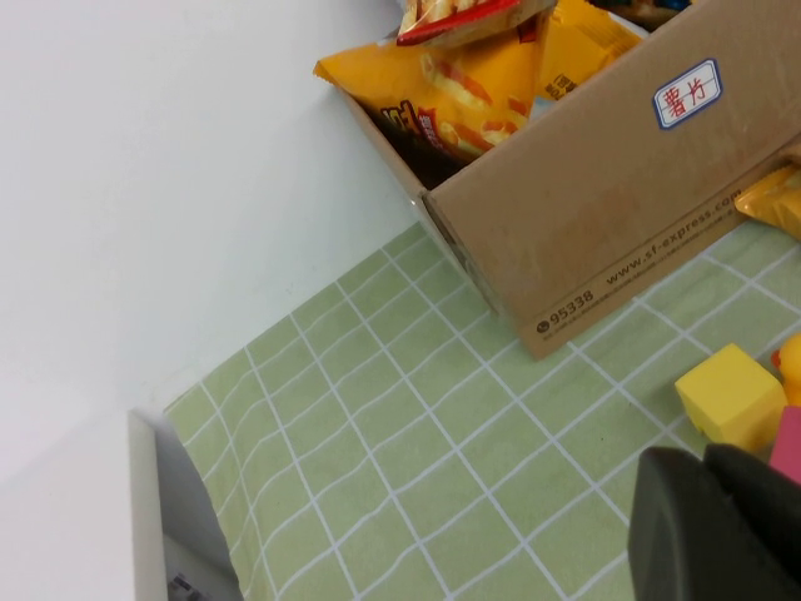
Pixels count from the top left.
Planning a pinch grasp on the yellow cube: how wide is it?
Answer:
To fit around the yellow cube, the fingers should spread 47 millimeters.
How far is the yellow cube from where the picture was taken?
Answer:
The yellow cube has a depth from the camera of 364 millimeters.
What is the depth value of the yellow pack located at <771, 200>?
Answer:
The depth at the yellow pack located at <771, 200> is 448 millimeters.
